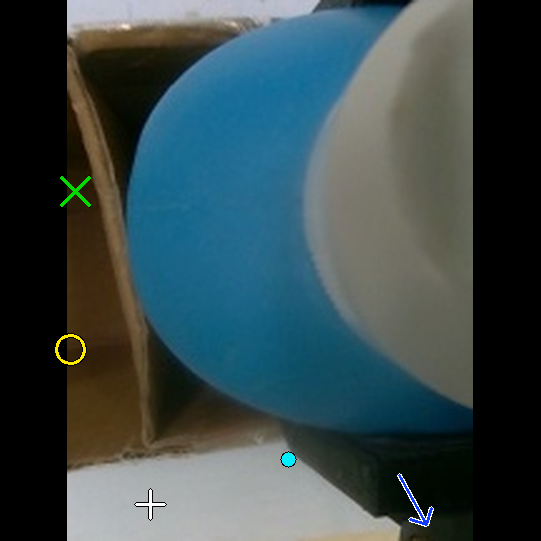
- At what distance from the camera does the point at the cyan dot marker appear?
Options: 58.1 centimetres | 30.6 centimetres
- 30.6 centimetres
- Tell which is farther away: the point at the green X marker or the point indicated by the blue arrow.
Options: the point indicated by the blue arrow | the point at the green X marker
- the point at the green X marker
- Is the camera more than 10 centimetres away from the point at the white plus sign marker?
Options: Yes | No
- Yes
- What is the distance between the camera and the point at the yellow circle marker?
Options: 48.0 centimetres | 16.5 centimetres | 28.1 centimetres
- 28.1 centimetres
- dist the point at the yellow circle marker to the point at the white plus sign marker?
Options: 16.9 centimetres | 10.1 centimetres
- 10.1 centimetres
